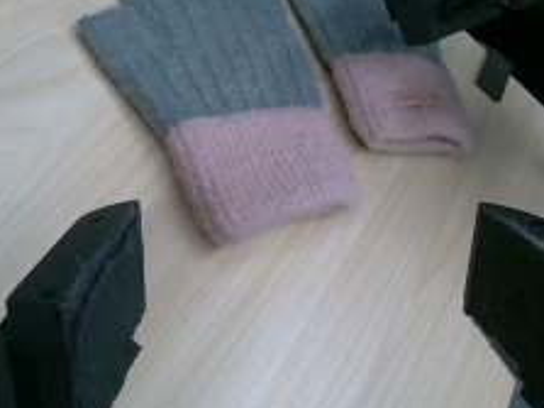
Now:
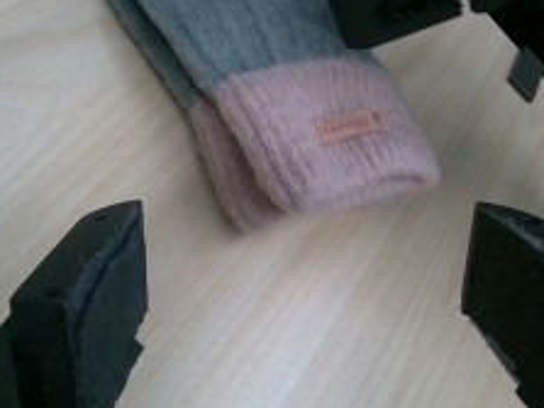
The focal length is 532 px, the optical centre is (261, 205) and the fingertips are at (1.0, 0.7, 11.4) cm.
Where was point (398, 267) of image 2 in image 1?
[369, 266]
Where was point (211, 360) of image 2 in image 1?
[194, 360]
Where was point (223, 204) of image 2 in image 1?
[198, 221]
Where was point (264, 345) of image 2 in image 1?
[243, 344]
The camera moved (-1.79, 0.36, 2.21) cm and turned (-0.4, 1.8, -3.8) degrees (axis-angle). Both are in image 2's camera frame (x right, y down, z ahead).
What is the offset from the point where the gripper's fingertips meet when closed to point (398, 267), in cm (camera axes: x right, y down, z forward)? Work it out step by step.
Same point in image 1: (369, 266)
Lens distortion: small
Corrected for the turn = (369, 266) rotated by (0.4, -1.8, 3.8) degrees = (348, 268)
Shift in x = 348 - 398 = -50 px
Pixels from centre = 348 - 261 = 87 px
Depth = (focal length * move right - pixels from centre * move ahead) / shift = (532 * (-1.79) - 87 * 2.21) / (-50) = (-952.28 - 192.27) / (-50) = -1144.55 / (-50) = 22.9 cm
Right of the camera = (x - centre x) * depth / focal length = (398 - 261) * 22.9 / 532 = 5.9 cm
Down from the camera = (y - centre y) * depth / focal length = (267 - 205) * 22.9 / 532 = 2.7 cm
From the fingertips = (right, down, depth) - fingertips = (5.9, 2.7, 22.9) - (1.0, 0.7, 11.4) = (4.9, 2.0, 11.5) cm
Between the fingers? no
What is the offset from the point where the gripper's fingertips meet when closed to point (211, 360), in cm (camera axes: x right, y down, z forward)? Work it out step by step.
Same point in image 1: (194, 360)
Lens distortion: small
Corrected for the turn = (194, 360) rotated by (0.4, -1.8, 3.8) degrees = (167, 351)
Shift in x = 167 - 211 = -44 px
Pixels from centre = 167 - 261 = -94 px
Depth = (focal length * move right - pixels from centre * move ahead) / shift = (532 * (-1.79) - (-94) * 2.21) / (-44) = (-952.28 - (-207.74)) / (-44) = -744.54 / (-44) = 16.9 cm
Right of the camera = (x - centre x) * depth / focal length = (211 - 261) * 16.9 / 532 = -1.6 cm
Down from the camera = (y - centre y) * depth / focal length = (360 - 205) * 16.9 / 532 = 4.9 cm
From the fingertips = (right, down, depth) - fingertips = (-1.6, 4.9, 16.9) - (1.0, 0.7, 11.4) = (-2.6, 4.2, 5.5) cm
Between the fingers? no
